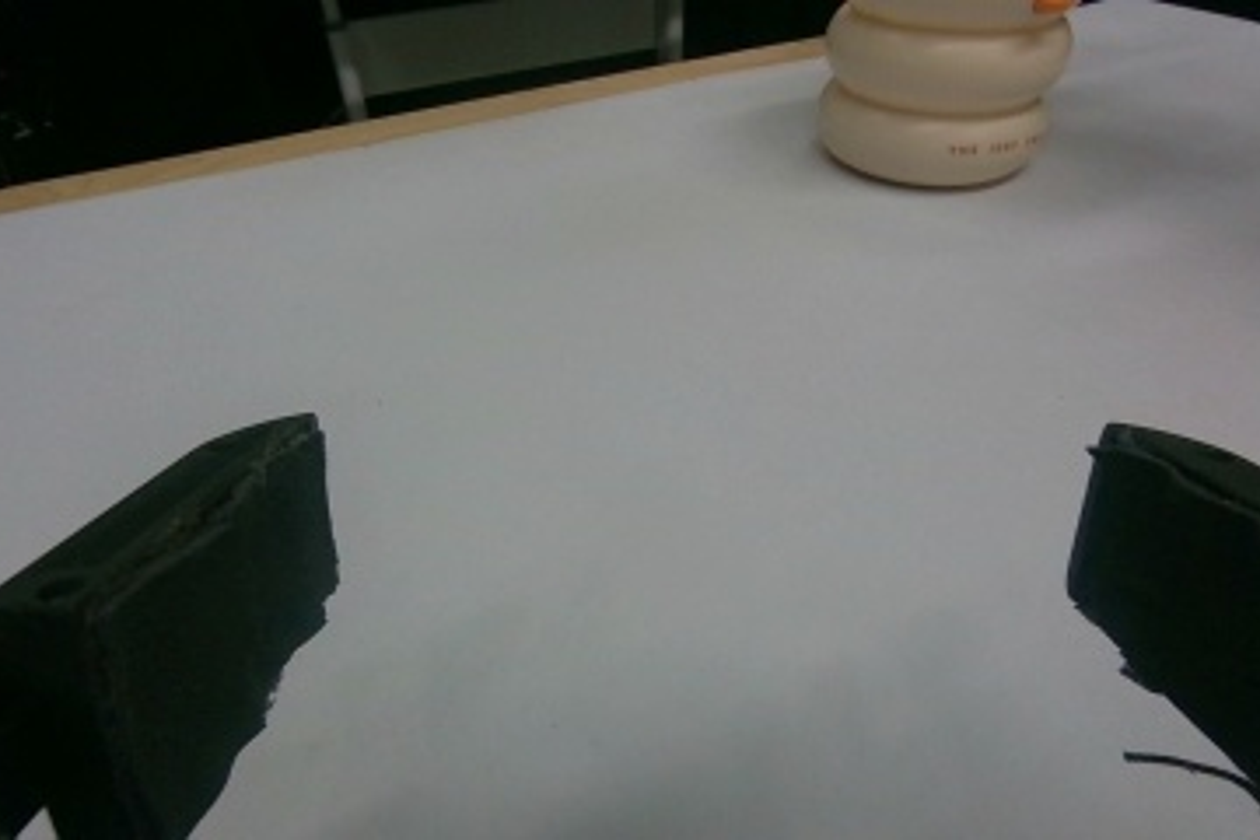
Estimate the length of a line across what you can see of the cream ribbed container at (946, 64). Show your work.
Actual size ≈ 9.2 cm
Opposite edges: (824, 92), (1044, 92)
Apparent size = 1044 − 824 = 220 px
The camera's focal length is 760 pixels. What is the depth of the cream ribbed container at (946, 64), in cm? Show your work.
Depth = focal length × actual size ÷ apparent size = 760 × 9.2 ÷ 220 = 31.8 cm
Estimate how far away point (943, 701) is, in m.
0.158
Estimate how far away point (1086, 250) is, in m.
0.298
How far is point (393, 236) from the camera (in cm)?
32.0
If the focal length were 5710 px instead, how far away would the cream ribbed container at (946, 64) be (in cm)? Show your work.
Depth = focal length × actual size ÷ apparent size = 5710 × 9.2 ÷ 220 = 238.8 cm
